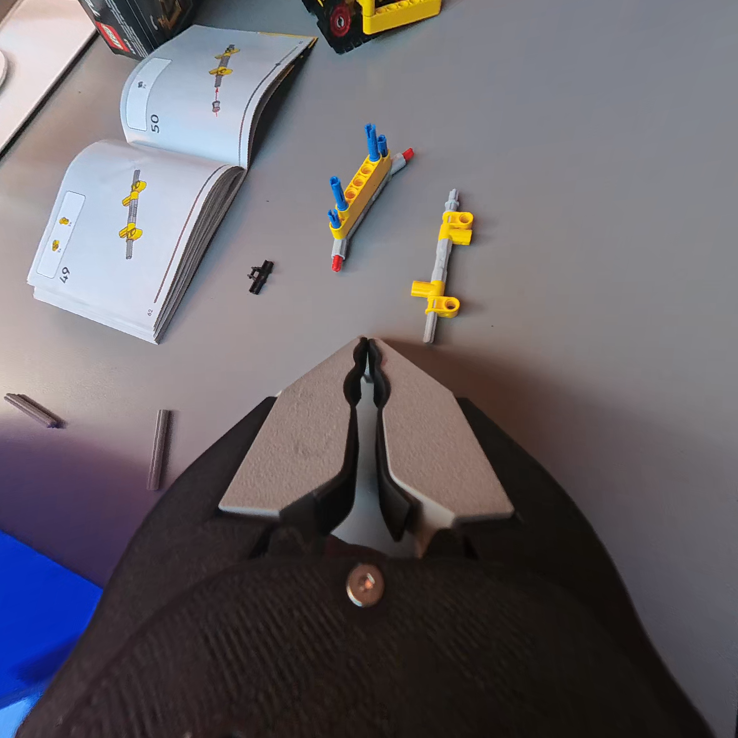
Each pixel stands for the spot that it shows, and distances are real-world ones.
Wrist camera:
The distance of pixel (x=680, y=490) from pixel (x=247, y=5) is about 16.1 in.
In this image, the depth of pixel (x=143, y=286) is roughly 6.8 in.
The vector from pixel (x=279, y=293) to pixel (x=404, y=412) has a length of 4.6 in.
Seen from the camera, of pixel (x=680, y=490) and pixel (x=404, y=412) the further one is pixel (x=680, y=490).
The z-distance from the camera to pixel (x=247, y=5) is 9.4 in.
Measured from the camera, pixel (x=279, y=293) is 6.8 in away.
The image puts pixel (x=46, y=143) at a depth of 9.2 in.
